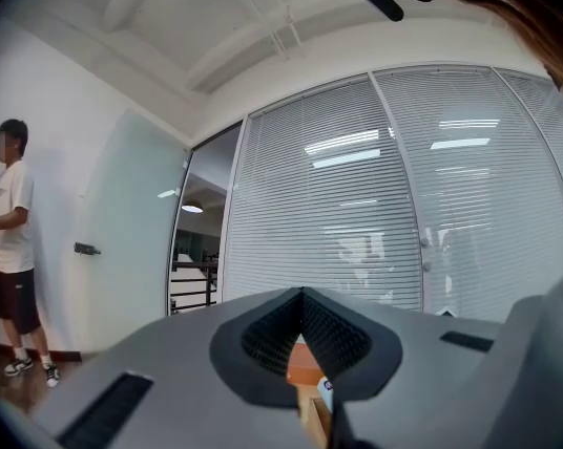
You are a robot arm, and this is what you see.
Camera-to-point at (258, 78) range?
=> 1.39 m
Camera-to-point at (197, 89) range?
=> 1.83 m
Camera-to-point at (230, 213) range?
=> 1.09 m
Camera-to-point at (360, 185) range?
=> 0.70 m
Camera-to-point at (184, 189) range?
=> 1.70 m
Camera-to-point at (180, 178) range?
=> 1.64 m
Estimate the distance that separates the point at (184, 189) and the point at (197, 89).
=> 1.65 m
